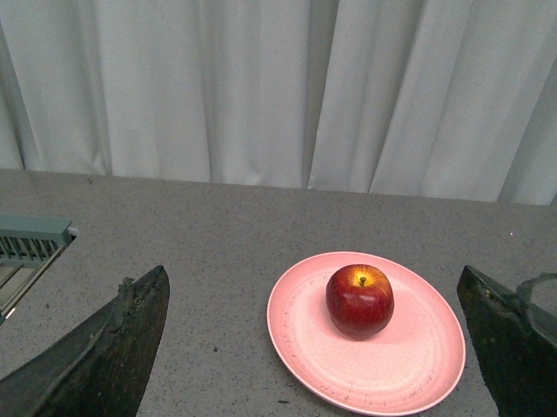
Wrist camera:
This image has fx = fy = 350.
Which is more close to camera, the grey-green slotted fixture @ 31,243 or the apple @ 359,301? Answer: The apple.
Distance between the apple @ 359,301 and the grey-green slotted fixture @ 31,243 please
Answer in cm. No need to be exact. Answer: 54 cm.
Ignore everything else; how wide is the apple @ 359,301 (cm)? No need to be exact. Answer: 7 cm.
